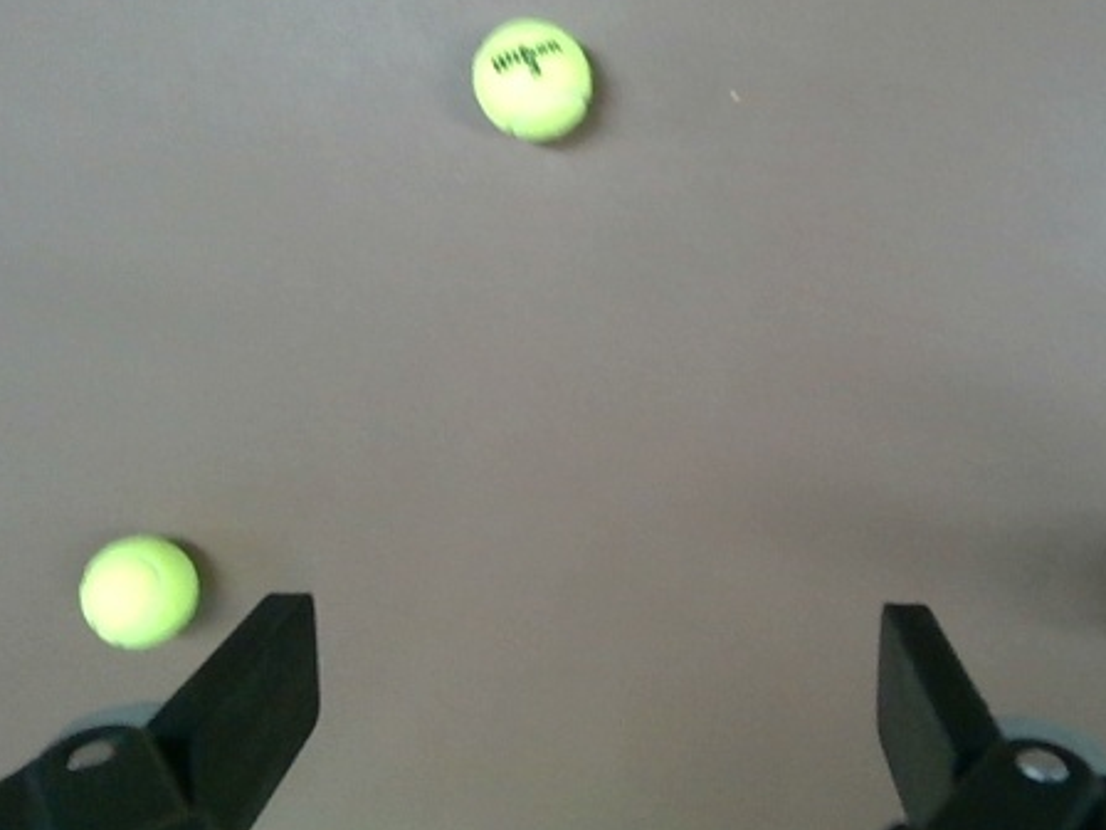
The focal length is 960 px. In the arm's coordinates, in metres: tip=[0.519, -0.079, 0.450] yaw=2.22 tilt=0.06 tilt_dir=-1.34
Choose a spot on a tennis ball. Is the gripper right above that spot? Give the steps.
Tennis ball: pixel (529, 67)
Spot straight below the gripper: (683, 345)
Error right in the image ≈ -0.083 m
Error up in the image ≈ 0.168 m
Image right, in the arm's axes = (cos(yaw), sin(yaw)) = (cos(2.22), sin(2.22)) = (-0.605, 0.797)
Image up, in the arm's axes = (-sin(yaw), cos(yaw)) = (-0.797, -0.605)
Move = error right × image right + error up × image up = -0.083 × (-0.605, 0.797) + 0.168 × (-0.797, -0.605) = (-0.084, -0.168) m
Goal = tip + move = (0.519, -0.079) + (-0.084, -0.168) = (0.435, -0.247) m
Distance to move = √((-0.084)² + (-0.168)²) = 0.188 m
Lined up (within 0.02 m)? 0.188 ≥ 0.02, so no
